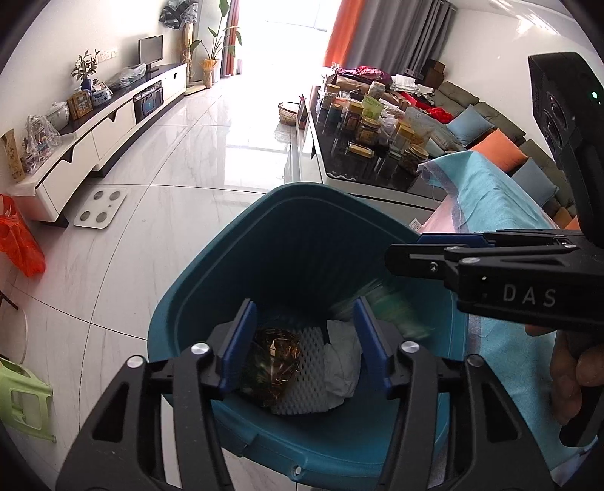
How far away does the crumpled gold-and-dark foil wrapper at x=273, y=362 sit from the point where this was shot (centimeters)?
23.3 centimeters
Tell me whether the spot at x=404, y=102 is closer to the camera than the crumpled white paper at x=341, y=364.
No
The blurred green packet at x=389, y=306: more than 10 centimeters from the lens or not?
Yes
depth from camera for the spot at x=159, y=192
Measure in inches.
40.7 inches
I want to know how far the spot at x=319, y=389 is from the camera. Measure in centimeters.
22.6 centimeters
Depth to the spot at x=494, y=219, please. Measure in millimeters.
179 millimeters
